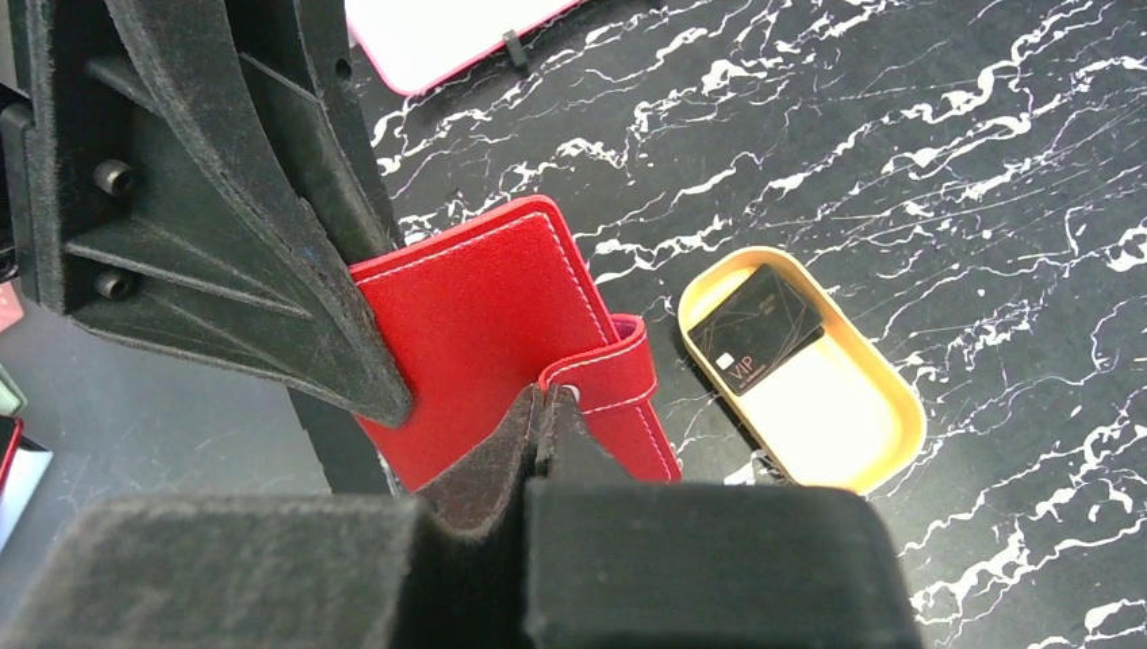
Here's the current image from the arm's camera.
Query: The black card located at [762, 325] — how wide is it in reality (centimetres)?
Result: 8.3 centimetres
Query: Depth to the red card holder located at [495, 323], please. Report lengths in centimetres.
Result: 14.2 centimetres
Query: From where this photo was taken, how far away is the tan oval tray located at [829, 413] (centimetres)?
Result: 43.7 centimetres
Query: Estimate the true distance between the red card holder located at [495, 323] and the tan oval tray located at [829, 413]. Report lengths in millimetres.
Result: 368 millimetres
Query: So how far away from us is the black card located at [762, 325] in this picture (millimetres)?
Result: 441 millimetres
